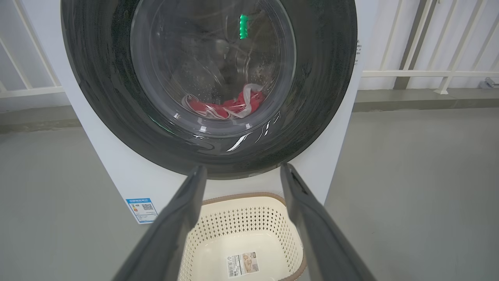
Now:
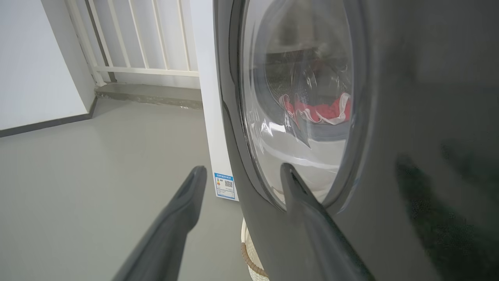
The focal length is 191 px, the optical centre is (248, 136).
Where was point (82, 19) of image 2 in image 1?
out of view
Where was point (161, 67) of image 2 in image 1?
[49, 84]
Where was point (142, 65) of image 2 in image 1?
[23, 86]
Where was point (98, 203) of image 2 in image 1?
out of view
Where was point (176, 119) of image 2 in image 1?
[82, 143]
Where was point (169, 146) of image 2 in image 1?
[74, 178]
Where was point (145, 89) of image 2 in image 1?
[35, 115]
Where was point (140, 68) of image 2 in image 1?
[21, 89]
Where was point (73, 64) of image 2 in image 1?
out of view
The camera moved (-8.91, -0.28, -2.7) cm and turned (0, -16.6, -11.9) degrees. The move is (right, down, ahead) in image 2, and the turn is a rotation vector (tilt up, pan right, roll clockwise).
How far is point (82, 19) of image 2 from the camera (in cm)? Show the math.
In image 1: out of view, so can't triangulate
Depth ≈ 104.7 cm
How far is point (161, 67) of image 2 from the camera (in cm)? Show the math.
In image 1: (49, 84)
Lens distortion: too large to triangulate
Depth ≈ 114.3 cm
